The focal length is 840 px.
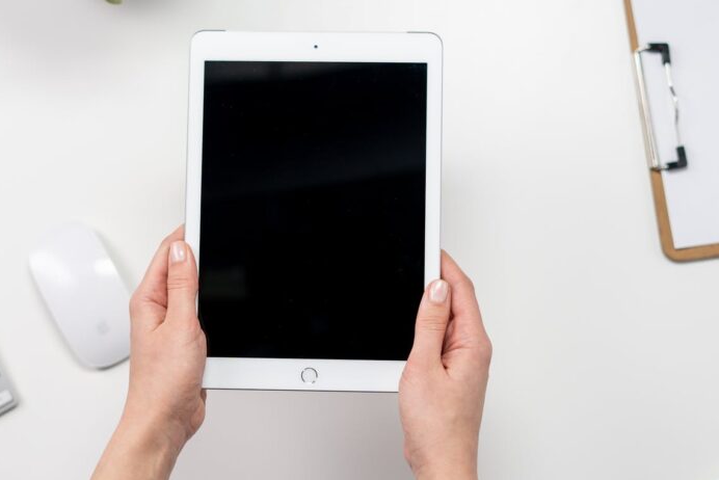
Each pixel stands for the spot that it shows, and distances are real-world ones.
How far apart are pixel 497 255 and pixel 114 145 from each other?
0.35 metres

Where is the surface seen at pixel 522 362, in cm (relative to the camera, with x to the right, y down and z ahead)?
(14, 11, 74)

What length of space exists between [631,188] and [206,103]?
1.25 ft

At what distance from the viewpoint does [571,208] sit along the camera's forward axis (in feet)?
2.49

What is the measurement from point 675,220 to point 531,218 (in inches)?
4.9

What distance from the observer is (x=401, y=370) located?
2.19ft

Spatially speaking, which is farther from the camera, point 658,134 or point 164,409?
point 658,134

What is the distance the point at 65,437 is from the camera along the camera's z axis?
703 mm

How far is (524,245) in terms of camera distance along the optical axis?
750mm

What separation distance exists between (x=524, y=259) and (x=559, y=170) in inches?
3.4

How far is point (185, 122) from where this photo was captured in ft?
2.43

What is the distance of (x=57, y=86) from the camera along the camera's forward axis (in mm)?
738

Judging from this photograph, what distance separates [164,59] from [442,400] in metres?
0.38

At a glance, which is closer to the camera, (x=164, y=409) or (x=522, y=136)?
(x=164, y=409)

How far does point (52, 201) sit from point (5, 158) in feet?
0.19

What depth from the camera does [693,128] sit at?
0.77 metres

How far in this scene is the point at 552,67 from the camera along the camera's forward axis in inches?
30.4

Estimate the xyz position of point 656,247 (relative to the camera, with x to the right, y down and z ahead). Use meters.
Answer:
(0.26, 0.01, 0.76)

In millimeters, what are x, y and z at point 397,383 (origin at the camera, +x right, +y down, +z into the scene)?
(29, 113, 666)

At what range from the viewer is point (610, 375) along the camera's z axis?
740mm
